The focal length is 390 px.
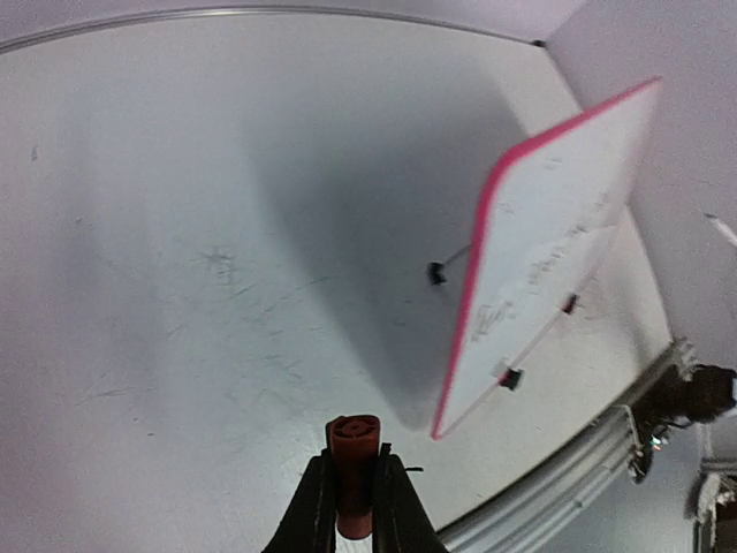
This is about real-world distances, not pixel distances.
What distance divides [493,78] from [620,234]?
0.371 m

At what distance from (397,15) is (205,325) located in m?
0.579

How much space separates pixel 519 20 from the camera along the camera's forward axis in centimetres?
67.5

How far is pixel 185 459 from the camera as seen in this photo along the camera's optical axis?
29.7 cm

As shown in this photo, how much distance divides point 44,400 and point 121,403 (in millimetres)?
79

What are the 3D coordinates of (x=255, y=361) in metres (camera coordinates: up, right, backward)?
(-0.084, -0.095, -0.346)

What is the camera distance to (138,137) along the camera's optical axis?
0.361 m

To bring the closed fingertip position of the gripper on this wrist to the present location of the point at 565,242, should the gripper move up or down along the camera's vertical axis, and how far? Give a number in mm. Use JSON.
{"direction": "up", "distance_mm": 75}

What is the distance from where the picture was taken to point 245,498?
30.4cm

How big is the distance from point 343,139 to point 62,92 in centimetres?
35.4

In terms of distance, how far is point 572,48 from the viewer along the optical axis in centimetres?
71.6

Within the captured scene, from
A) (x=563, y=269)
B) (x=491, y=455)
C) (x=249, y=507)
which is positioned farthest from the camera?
(x=491, y=455)

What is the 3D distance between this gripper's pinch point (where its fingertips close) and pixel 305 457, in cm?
27.6

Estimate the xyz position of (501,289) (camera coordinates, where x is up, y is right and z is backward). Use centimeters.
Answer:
(-1.3, 8.9, -23.4)

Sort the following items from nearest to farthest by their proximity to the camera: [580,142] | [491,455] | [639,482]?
[580,142] → [491,455] → [639,482]

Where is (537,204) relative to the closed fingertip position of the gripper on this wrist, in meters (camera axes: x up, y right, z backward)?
(0.089, 0.101, -0.112)

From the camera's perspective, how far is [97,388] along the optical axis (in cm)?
28.5

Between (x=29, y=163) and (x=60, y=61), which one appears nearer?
(x=29, y=163)

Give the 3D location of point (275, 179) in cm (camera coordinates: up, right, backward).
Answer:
(9.6, -8.8, -40.5)

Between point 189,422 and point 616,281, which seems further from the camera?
point 616,281

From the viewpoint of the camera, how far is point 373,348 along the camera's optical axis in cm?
39.1

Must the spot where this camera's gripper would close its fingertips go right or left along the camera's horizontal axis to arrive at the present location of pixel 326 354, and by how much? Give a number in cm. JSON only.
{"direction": "left", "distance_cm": 3.2}

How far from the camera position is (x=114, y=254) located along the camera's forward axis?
323 millimetres

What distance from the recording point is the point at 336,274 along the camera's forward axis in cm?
39.9

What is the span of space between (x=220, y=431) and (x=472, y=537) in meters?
0.299

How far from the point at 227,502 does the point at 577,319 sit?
0.510 m

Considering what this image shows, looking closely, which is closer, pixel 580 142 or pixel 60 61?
pixel 580 142
